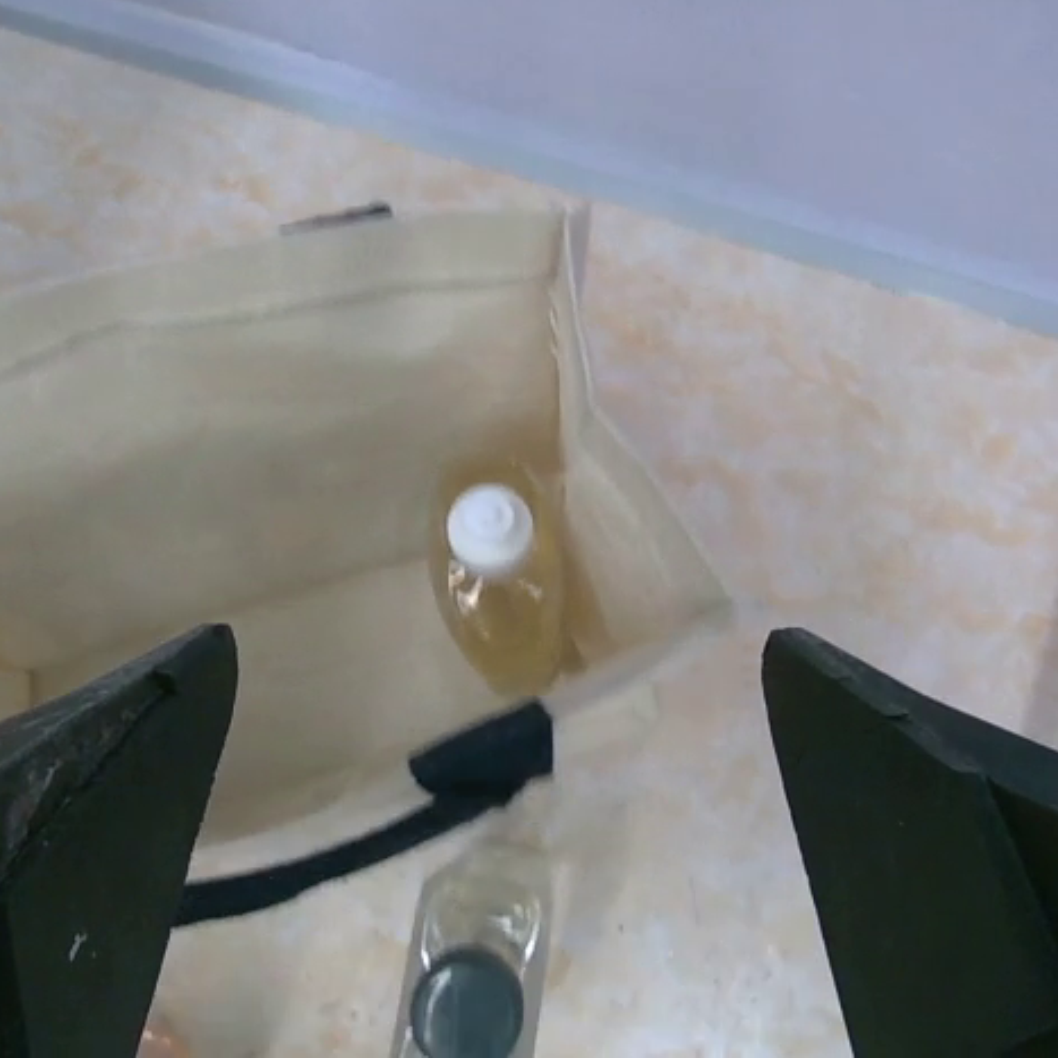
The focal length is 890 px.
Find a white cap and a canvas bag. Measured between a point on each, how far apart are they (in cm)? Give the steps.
White cap: at (490, 519), depth ≈ 30.7 cm
Canvas bag: at (107, 463), depth ≈ 33.4 cm
Gap across the image ≈ 14.8 cm
Depth gap = 33.4 - 30.7 = 2.7 cm
Straight-line distance = √(gap across the image² + depth gap²) = √(14.8² + 2.7²) = 15.0 cm
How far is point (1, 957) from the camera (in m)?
0.084
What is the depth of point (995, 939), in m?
0.081
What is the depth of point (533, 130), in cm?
57.1
